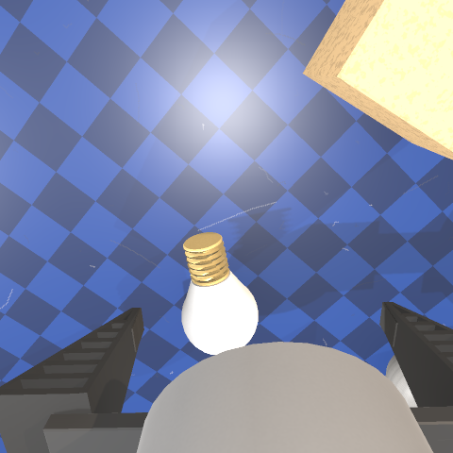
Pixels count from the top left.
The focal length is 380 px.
(1) What distance is the bulb at x=215, y=298 from the camera at?
Solution: Around 15.3 centimeters.
(2) by how far is the bulb at x=215, y=298 above or below the gripper axis in the wrist cam image
Solution: Up: 1.7 centimeters.
(3) What 3D move, in the hand's own frame, puts the fingertips on the surface at x=298, y=131?
Solution: Right: 1.4 centimeters, then up: 7.9 centimeters, then forward: 1.5 centimeters.
(4) How far must the fingertips go to be at the surface at x=123, y=42?
Solution: Around 12.5 centimeters.
(5) Approach-axis distance from fingertips to the surface at x=109, y=174, please.
Solution: Around 1.4 centimeters.
(6) Figure out whether the bulb at x=215, y=298 lies left or right of the hand.
Solution: Left.
(7) Which way, and how far, should the hand shift sideways to be centered on the surface at x=109, y=174?
Solution: Left: 6.5 centimeters.
